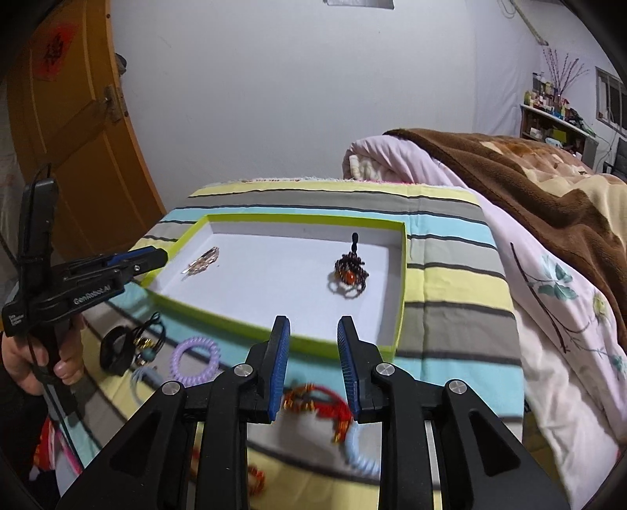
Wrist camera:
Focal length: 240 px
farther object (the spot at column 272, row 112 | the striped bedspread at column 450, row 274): the spot at column 272, row 112
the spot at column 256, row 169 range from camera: 1260 mm
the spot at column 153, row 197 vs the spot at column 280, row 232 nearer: the spot at column 280, row 232
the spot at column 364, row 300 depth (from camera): 217 mm
